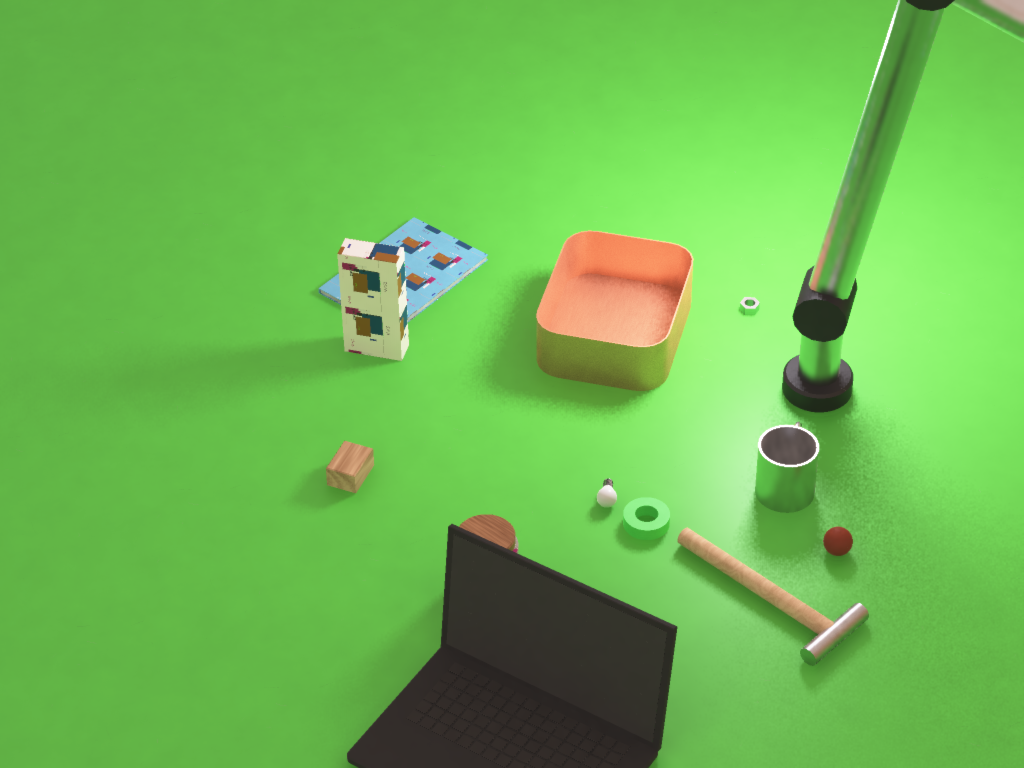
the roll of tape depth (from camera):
3.4 m
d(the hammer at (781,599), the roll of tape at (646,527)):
0.2 m
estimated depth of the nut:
3.8 m
